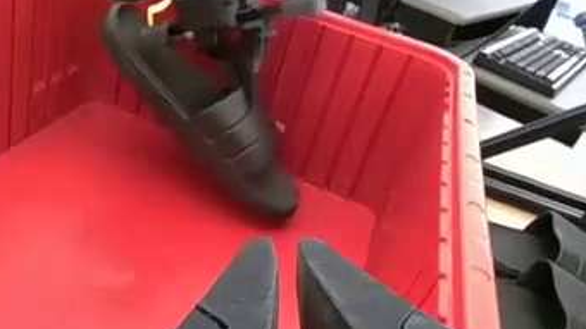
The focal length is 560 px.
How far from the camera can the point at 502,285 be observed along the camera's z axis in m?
0.596

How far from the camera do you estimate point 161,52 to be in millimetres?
454

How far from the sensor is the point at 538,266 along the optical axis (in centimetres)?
60.7

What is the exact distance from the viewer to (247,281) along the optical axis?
0.084m

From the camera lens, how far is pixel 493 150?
0.790 metres

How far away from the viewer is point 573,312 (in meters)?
0.536

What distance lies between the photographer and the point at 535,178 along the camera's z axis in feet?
2.936

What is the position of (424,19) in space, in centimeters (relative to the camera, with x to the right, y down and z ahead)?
(26.0, -29.0, 114.6)

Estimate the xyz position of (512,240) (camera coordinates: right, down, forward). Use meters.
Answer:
(0.252, 0.088, 0.675)

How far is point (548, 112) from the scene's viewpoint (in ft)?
3.431

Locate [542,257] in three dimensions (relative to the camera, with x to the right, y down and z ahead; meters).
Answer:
(0.275, 0.103, 0.651)

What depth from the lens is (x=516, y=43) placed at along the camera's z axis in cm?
128.8
